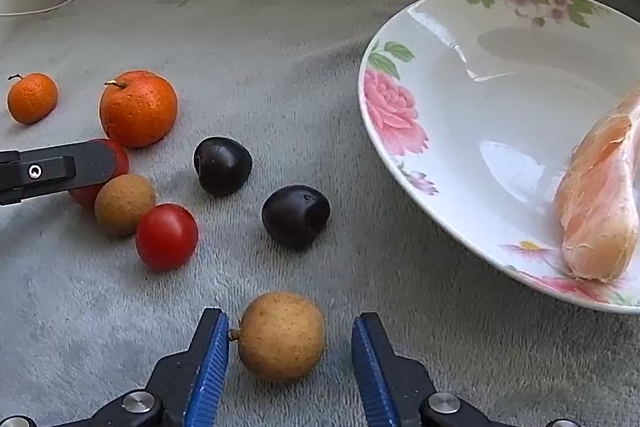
### I'm about to grab the small round brown fruit at (x=281, y=335). How wide is it? (in cm)
2.5cm

### How far is the floral plate from where the picture was taken? (in cm)
17.3cm

